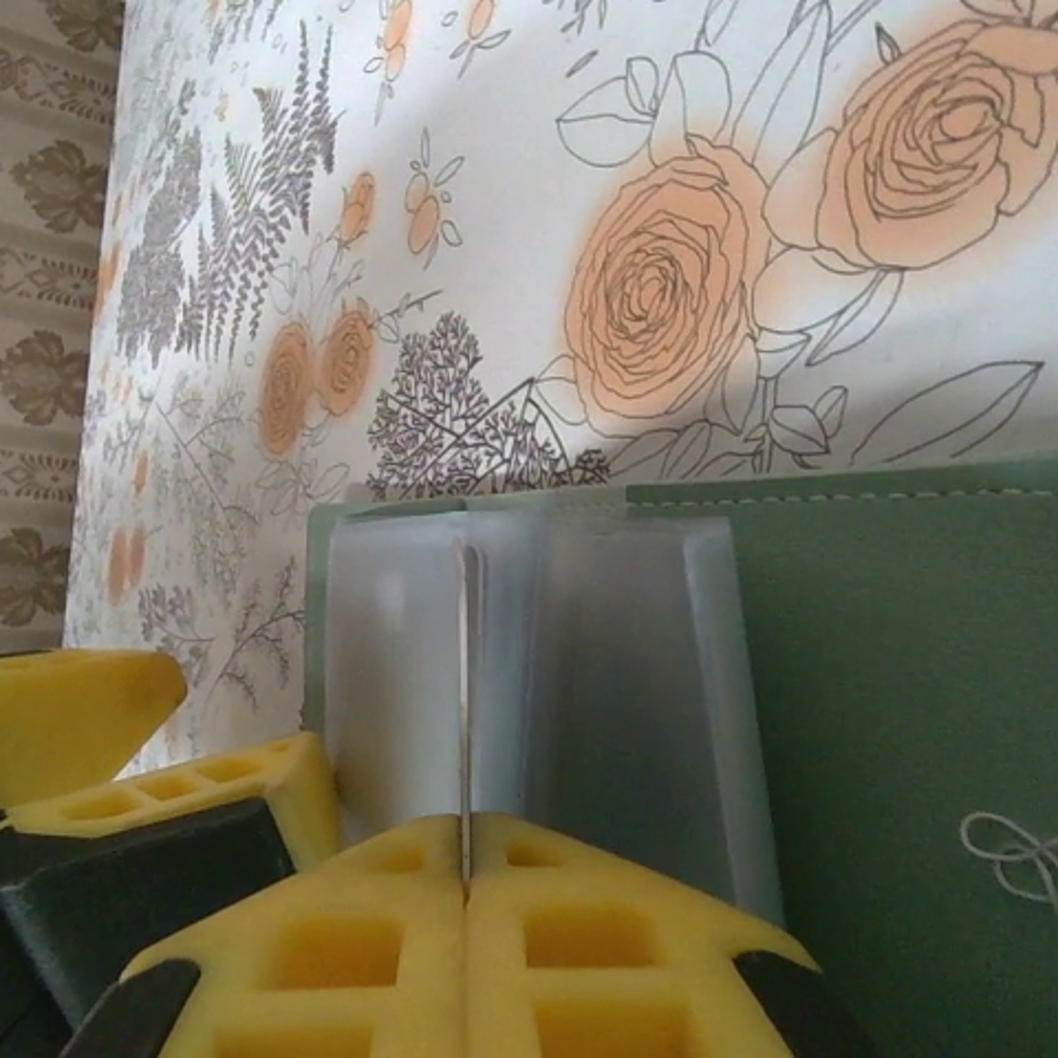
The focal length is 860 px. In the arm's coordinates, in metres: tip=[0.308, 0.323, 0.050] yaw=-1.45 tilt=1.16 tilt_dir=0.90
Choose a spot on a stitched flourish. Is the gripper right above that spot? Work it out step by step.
Stitched flourish: pixel (1043, 849)
Spot straight below the gripper: (634, 842)
Offset right in the image: about 0.043 m
Offset up in the image: about 0.001 m
Image right, in the arm's axes = (cos(yaw), sin(yaw)) = (cos(-1.45), sin(-1.45)) = (0.121, -0.993)
Image up, in the arm's axes = (-sin(yaw), cos(yaw)) = (0.993, 0.121)
Move = offset right * image right + offset up * image up = 0.043 * (0.121, -0.993) + 0.001 * (0.993, 0.121) = (0.006, -0.043) m
New position = tip + move = (0.308, 0.323) + (0.006, -0.043) = (0.314, 0.280) m
Distance to move = sqrt(0.006^2 + (-0.043)^2) = 0.043 m
Lined up (within 0.02 m)? 0.043 >= 0.02, so no
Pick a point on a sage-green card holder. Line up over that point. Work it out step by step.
Sage-green card holder: pixel (889, 706)
Spot straight below the gripper: (634, 842)
Offset right in the image: about 0.032 m
Offset up in the image: about 0.014 m
Image right, in the arm's axes = (cos(yaw), sin(yaw)) = (cos(-1.45), sin(-1.45)) = (0.121, -0.993)
Image up, in the arm's axes = (-sin(yaw), cos(yaw)) = (0.993, 0.121)
Move = offset right * image right + offset up * image up = 0.032 * (0.121, -0.993) + 0.014 * (0.993, 0.121) = (0.018, -0.030) m
New position = tip + move = (0.308, 0.323) + (0.018, -0.030) = (0.326, 0.293) m
Distance to move = sqrt(0.018^2 + (-0.030)^2) = 0.035 m
Already lined up (within 0.02 m)? 0.035 >= 0.02, so no
